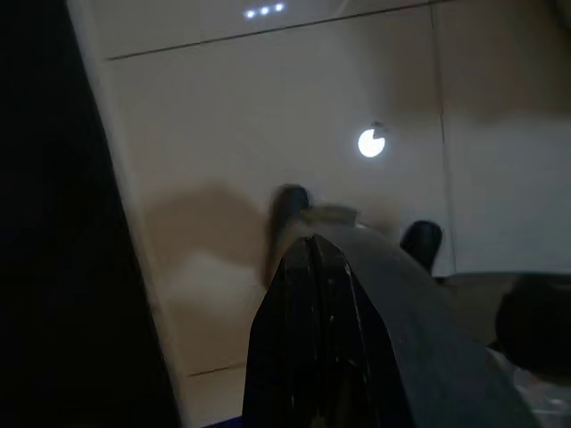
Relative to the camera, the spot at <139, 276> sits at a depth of 25 inches.
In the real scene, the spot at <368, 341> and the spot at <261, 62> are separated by 24 inches, point to point.
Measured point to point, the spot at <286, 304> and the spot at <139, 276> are 25 inches apart.
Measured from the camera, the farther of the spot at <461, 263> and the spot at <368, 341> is the spot at <461, 263>.
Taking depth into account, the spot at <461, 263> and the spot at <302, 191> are 13 inches apart.
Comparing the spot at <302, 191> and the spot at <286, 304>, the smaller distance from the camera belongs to the spot at <286, 304>.
